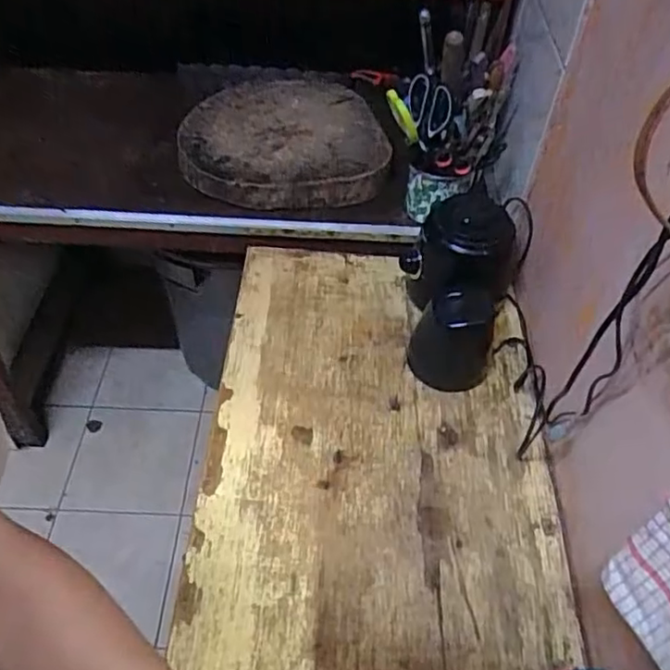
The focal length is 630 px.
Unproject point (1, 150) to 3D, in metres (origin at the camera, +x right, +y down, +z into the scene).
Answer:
(-0.707, -0.392, 1.338)

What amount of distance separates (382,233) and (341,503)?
483 millimetres

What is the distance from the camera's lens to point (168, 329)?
196.2cm

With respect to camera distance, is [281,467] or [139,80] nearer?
[281,467]

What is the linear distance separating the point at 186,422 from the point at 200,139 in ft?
2.828

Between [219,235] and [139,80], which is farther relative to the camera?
[139,80]

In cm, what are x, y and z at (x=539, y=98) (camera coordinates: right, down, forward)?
(34.1, -39.3, 104.9)

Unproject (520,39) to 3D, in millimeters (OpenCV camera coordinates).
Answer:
(313, -498, 1062)

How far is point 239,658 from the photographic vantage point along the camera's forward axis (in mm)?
664

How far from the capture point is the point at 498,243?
34.46 inches

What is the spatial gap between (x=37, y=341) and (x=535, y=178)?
1.696 meters

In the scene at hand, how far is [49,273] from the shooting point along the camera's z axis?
1960 mm

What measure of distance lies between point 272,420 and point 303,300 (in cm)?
23.2

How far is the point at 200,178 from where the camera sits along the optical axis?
1.107 meters

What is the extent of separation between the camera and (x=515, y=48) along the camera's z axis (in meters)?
1.065

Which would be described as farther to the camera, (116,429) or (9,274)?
(9,274)

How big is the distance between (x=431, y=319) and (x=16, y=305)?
5.181 ft

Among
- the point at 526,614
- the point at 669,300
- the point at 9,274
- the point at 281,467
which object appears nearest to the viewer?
the point at 669,300

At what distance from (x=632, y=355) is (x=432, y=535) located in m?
0.314

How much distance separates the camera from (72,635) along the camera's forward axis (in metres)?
0.411

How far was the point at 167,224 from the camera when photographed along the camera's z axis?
3.523 ft

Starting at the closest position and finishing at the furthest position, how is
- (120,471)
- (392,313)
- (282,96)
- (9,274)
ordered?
(392,313) → (282,96) → (120,471) → (9,274)

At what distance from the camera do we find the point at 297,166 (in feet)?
3.566
